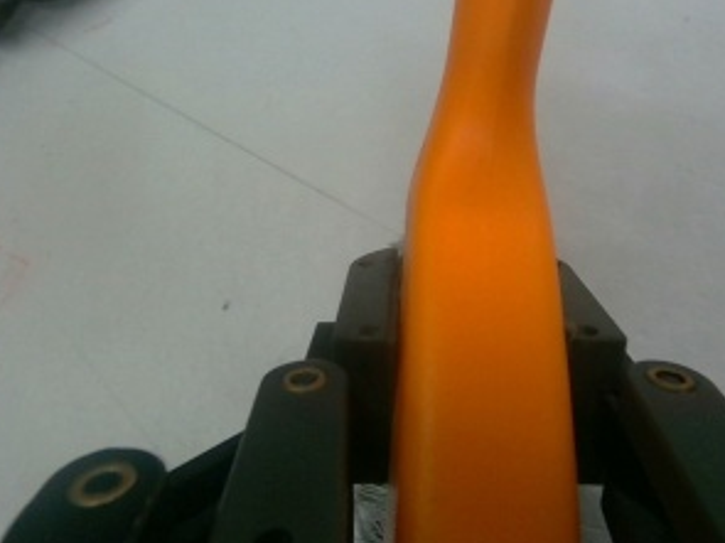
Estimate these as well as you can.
Can you estimate how far point (637, 20) is from the handle at (487, 119)? In centimetres, please. Tell me briefly.

As the crow flies, the handle at (487, 119) to point (637, 20) is 9.6 cm.

From the camera's point of view, which is nearer: point (195, 156) or point (416, 485)? Tell me briefly.

Looking at point (195, 156) and point (416, 485), the camera sits closer to point (416, 485).

Depth reading at the handle at (487, 119)? In centimetres, please. Tell me briefly.

Along the camera's viewing axis, the handle at (487, 119) is 9.2 cm out.

Pick the farther one: point (11, 416) or point (478, 399). Tell me briefly.

Seen from the camera, of point (11, 416) and point (478, 399) the further one is point (11, 416).

